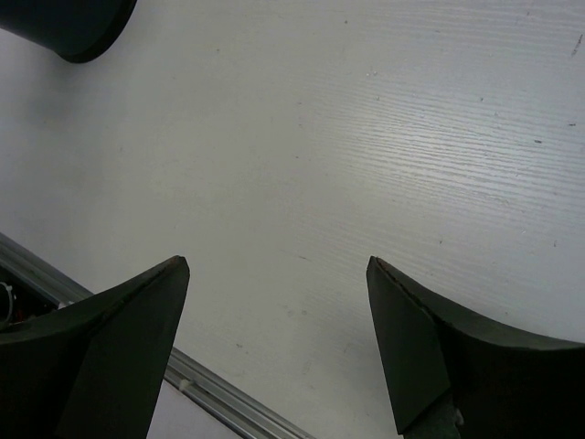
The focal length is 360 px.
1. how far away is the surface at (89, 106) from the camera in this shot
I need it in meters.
0.508 m.
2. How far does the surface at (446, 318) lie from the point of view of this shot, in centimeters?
Maybe 8.5 cm.
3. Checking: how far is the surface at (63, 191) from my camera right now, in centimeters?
Estimated at 53.4 cm.
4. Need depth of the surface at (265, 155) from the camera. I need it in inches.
Depth: 14.3 in.
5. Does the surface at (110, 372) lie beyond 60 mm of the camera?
yes
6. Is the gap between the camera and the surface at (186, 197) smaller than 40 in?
yes
